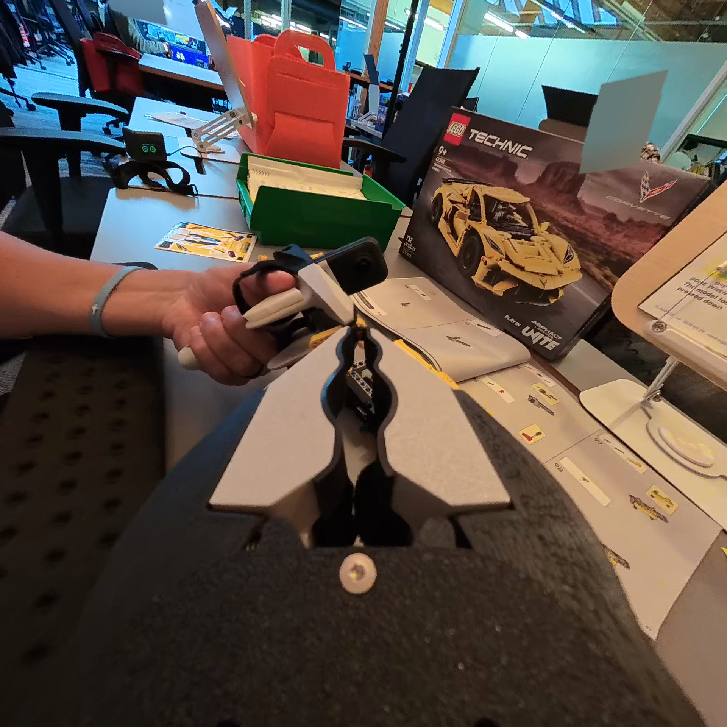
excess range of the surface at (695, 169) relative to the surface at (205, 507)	290.6 centimeters
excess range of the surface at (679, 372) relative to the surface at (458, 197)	153.3 centimeters
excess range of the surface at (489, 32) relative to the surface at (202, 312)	402.2 centimeters
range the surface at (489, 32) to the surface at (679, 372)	520.4 centimeters
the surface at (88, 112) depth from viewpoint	100.9 centimeters
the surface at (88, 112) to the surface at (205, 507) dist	154.9 centimeters
